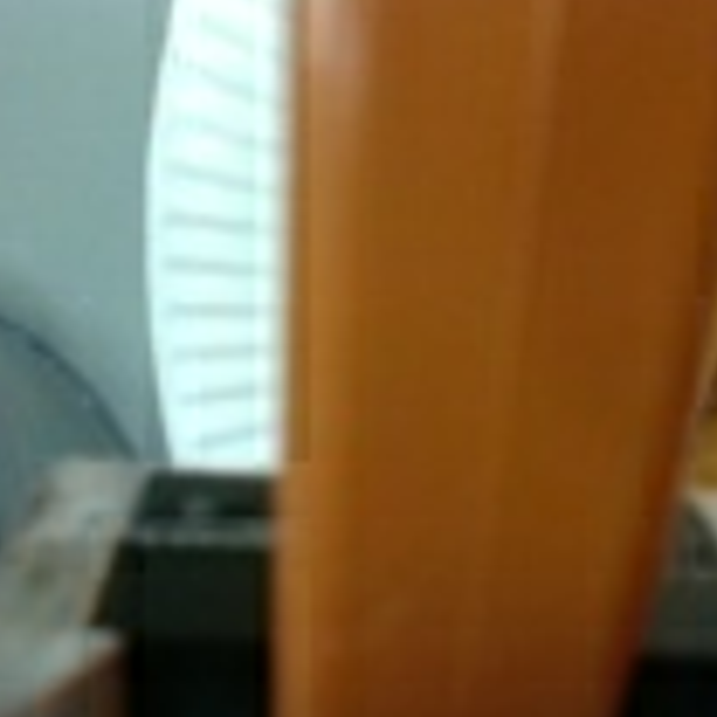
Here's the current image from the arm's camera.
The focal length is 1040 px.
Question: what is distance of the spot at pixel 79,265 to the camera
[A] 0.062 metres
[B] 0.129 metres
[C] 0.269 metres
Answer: [C] 0.269 metres

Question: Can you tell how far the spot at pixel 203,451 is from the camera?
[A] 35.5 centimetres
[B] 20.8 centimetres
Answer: [B] 20.8 centimetres

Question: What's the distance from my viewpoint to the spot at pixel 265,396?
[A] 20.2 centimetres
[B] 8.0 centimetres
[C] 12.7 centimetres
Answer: [A] 20.2 centimetres

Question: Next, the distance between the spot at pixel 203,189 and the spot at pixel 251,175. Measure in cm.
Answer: 1.1 centimetres

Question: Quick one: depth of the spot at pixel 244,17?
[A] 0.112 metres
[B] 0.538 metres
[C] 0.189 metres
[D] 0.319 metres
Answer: [C] 0.189 metres

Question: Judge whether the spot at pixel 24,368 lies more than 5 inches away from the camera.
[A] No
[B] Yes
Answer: [B] Yes

